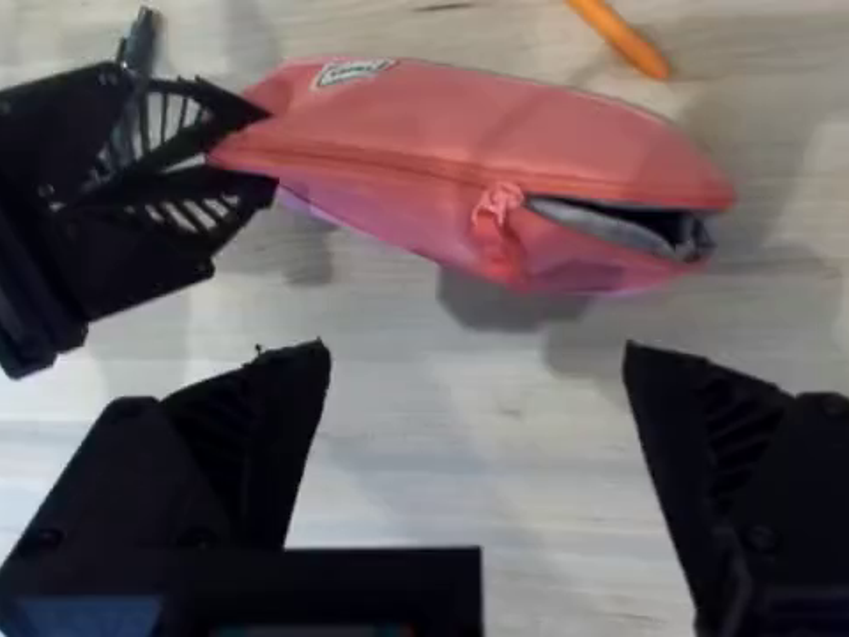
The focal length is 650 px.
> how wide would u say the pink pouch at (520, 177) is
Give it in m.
0.09 m
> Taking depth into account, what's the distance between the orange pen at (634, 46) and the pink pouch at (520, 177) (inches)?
4 in
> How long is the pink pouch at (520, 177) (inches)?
8 in
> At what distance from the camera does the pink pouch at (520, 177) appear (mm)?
231 mm
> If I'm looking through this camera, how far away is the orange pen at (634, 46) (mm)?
290 mm
